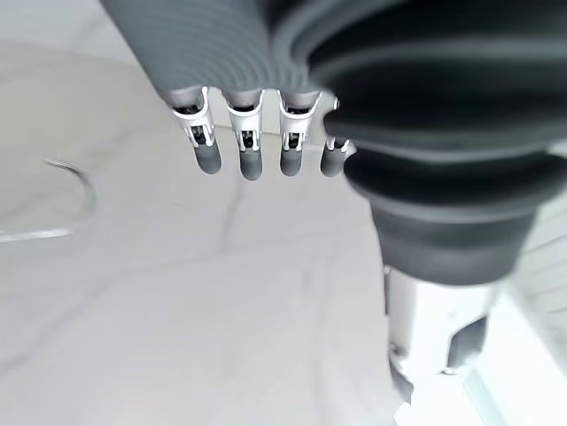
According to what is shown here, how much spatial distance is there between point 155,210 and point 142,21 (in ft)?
2.983

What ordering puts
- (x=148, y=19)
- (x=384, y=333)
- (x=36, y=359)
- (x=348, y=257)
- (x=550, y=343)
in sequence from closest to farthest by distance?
(x=148, y=19) < (x=36, y=359) < (x=384, y=333) < (x=348, y=257) < (x=550, y=343)

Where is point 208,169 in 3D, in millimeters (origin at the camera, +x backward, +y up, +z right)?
(-182, 40, -53)

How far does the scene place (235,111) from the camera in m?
0.139

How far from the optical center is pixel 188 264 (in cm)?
85.1

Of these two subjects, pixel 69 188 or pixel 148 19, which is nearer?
pixel 148 19

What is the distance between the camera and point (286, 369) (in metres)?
0.823

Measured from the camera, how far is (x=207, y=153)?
0.537ft

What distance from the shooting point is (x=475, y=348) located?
90 mm

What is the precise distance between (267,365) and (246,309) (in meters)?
0.173

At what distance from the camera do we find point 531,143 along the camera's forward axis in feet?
0.152

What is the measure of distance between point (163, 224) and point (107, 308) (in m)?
0.288

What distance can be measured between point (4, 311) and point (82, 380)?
0.232 meters

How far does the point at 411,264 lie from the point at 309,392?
890 millimetres

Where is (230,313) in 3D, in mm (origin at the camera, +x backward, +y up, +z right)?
(-834, -256, -173)

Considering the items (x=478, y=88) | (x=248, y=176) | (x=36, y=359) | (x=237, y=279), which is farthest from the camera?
(x=237, y=279)

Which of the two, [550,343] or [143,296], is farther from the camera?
[550,343]

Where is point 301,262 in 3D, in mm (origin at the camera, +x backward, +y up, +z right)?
(-1078, -128, 56)

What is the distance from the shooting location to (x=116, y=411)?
2.012 feet

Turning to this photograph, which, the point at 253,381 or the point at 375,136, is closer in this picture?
the point at 375,136

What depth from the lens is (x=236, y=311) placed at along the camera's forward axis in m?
0.845

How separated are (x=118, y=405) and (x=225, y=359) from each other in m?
0.257

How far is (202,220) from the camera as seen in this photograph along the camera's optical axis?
0.961 metres
